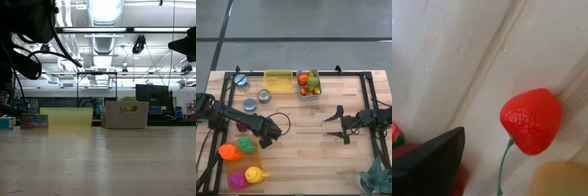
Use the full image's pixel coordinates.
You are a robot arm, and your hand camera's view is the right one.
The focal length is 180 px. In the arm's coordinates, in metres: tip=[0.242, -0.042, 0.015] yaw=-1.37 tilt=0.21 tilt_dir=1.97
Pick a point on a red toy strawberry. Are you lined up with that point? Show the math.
Red toy strawberry: at (531, 120)
Going straight down, the gripper lands at: (528, 133)
Gap right in the picture ~ 0.001 m
Gap up in the picture ~ 0.008 m
Picture right, in the arm's axes = (cos(yaw), sin(yaw)) = (cos(-1.37), sin(-1.37)) = (0.199, -0.980)
Picture up, in the arm's axes = (-sin(yaw), cos(yaw)) = (0.980, 0.199)
Move = gap right * picture right + gap up * picture up = 0.001 * (0.199, -0.980) + 0.008 * (0.980, 0.199) = (0.008, 0.001) m
New position = tip + move = (0.242, -0.042) + (0.008, 0.001) = (0.250, -0.041) m
Distance to move = sqrt(0.008**2 + 0.001**2) = 0.008 m
Lined up (within 0.02 m)? 0.008 < 0.02, so yes
